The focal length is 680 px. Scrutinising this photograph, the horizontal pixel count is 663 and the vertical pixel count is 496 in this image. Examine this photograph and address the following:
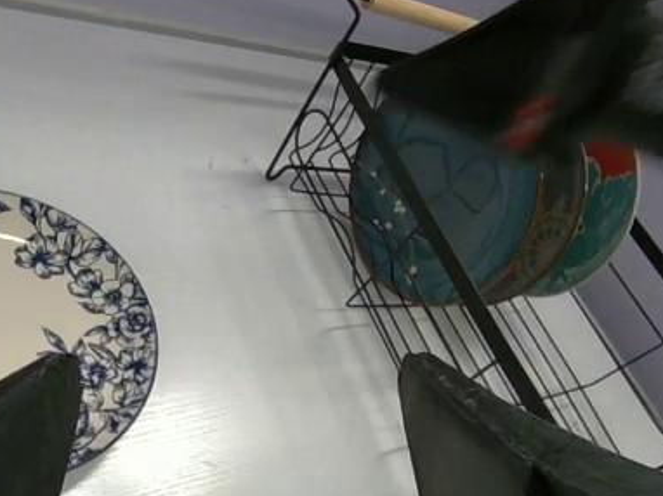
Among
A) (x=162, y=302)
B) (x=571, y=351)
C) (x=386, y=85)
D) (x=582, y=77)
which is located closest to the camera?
(x=582, y=77)

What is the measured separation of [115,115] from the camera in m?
0.606

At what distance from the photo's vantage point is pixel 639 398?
2.649ft

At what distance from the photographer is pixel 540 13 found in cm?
30.4

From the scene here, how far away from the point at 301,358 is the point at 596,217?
0.291m

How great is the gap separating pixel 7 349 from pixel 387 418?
11.93 inches

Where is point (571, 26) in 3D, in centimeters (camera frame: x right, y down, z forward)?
(9.7, -9.0, 29.2)

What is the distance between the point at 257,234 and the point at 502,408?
0.515 metres

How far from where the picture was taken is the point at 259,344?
1.743ft

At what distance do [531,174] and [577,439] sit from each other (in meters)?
0.494

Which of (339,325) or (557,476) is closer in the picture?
(557,476)

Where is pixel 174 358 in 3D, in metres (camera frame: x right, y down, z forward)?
(-0.113, 0.079, 0.477)

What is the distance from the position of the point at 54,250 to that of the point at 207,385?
146 mm

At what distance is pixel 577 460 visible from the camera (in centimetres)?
8.7

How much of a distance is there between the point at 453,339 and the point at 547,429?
1.932 ft

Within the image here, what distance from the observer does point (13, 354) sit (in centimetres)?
40.6

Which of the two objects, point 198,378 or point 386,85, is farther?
point 198,378

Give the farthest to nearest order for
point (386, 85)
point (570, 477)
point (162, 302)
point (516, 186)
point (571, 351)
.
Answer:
point (571, 351) > point (516, 186) > point (162, 302) > point (386, 85) > point (570, 477)

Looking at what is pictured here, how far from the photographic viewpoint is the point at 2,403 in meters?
0.104

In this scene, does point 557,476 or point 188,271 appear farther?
point 188,271

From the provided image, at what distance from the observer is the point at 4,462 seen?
102 millimetres

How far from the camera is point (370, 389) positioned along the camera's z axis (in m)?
0.570

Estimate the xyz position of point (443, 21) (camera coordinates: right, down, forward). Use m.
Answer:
(0.099, -0.202, 0.634)
